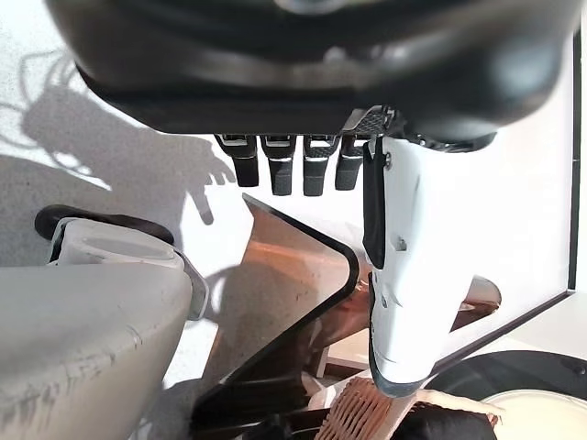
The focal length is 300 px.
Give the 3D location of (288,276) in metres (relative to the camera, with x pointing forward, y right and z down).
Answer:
(0.619, -0.030, 0.124)

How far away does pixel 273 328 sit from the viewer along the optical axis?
607mm

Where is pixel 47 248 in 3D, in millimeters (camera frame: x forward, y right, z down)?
(411, -352, 44)

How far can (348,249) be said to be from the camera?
0.280m

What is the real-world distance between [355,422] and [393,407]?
0.145 feet

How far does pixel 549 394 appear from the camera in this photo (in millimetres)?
438

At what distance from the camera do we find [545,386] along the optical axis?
0.462 metres

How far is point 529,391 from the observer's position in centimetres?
45.0

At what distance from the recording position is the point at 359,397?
0.266 metres

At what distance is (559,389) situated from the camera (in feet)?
1.479

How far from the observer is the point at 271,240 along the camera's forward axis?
0.590 metres

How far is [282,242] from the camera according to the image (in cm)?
60.3

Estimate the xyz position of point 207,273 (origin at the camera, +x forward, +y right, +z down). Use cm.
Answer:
(53.1, -16.9, 10.1)
